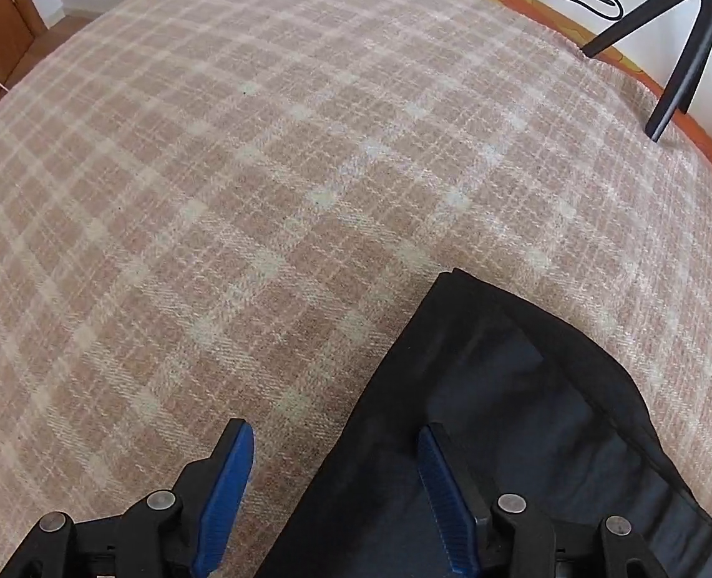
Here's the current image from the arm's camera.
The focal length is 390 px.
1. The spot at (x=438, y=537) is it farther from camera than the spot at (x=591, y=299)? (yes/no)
No.
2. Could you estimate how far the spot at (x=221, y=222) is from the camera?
164 mm.
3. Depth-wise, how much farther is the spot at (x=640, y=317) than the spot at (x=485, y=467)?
46 mm.
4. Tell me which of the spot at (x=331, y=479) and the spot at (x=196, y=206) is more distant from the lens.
The spot at (x=196, y=206).
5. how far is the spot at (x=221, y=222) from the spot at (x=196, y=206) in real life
17 mm.
